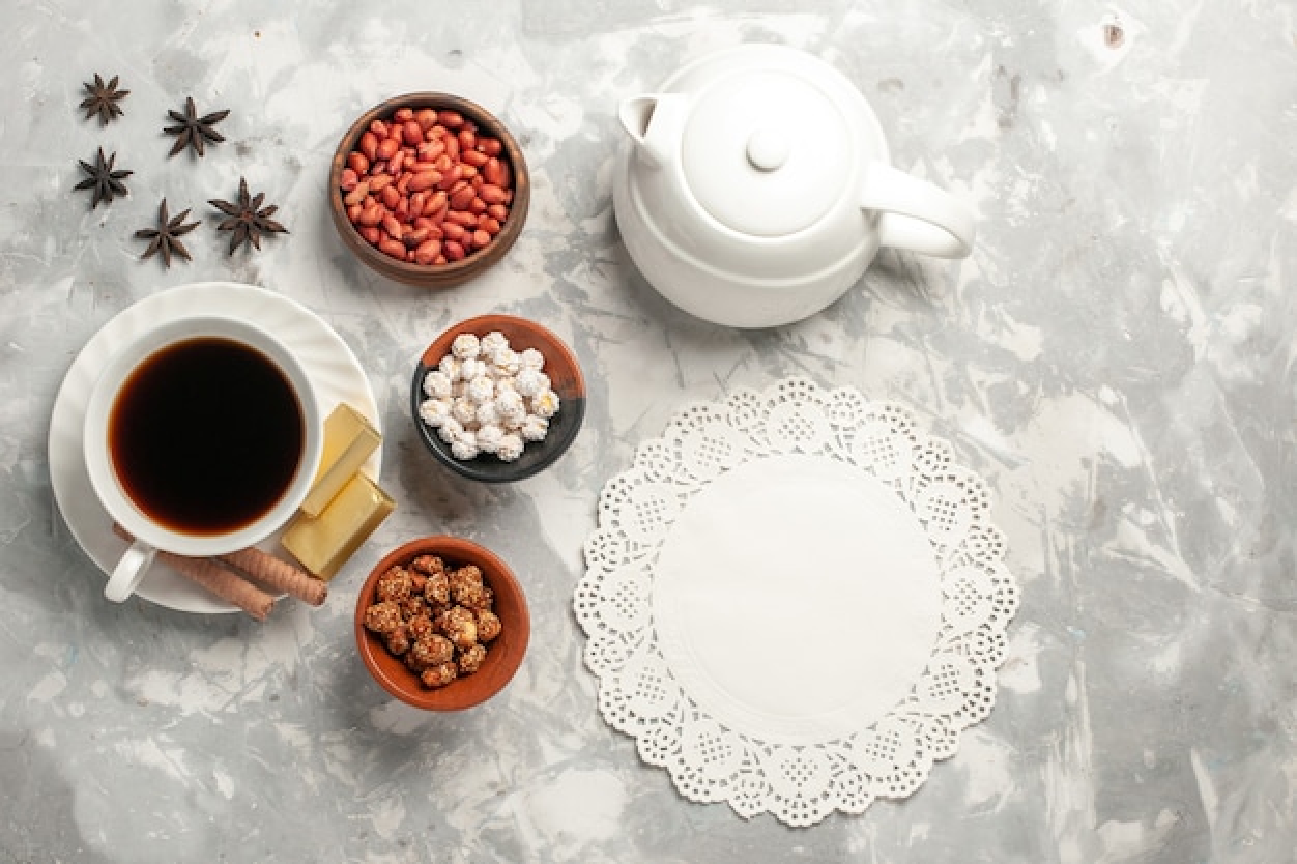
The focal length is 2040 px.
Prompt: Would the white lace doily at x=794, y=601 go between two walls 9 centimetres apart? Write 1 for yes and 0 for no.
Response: 0

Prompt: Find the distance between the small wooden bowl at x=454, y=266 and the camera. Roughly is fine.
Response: I'd say 91 centimetres.

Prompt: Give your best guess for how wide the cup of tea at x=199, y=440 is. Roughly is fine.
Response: Around 10 centimetres, I'd say.

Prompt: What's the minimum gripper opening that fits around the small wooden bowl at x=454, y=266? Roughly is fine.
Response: I'd say 9 centimetres.

